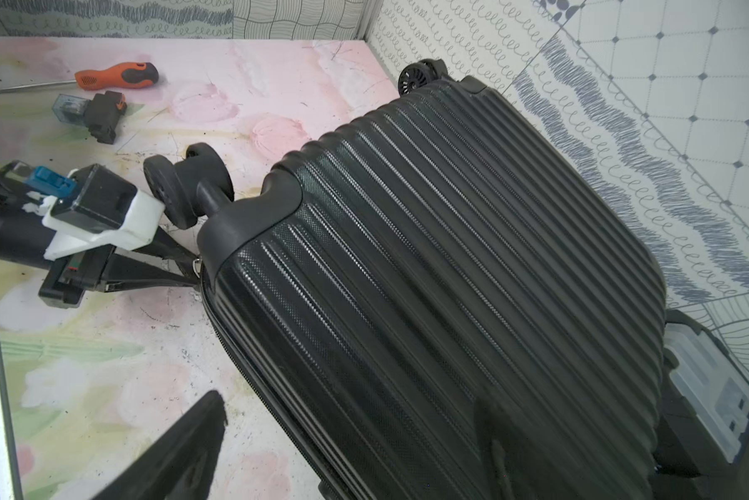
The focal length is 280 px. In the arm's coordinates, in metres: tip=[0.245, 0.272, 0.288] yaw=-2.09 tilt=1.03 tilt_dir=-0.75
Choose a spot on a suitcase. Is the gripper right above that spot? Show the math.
Suitcase: pixel (434, 293)
Spot straight below the gripper: (302, 408)
Error right in the picture ≈ 0.078 m
Error up in the picture ≈ 0.063 m
Picture right, in the arm's axes = (cos(yaw), sin(yaw)) = (cos(-2.09), sin(-2.09)) = (-0.496, -0.868)
Picture up, in the arm's axes = (-sin(yaw), cos(yaw)) = (0.868, -0.496)
Move = error right × picture right + error up × picture up = 0.078 × (-0.496, -0.868) + 0.063 × (0.868, -0.496) = (0.016, -0.099) m
Target = tip + move = (0.245, 0.272) + (0.016, -0.099) = (0.261, 0.173) m
Length of the move = √(0.016² + (-0.099)²) = 0.100 m
Lined up (within 0.02 m)? 0.100 ≥ 0.02, so no
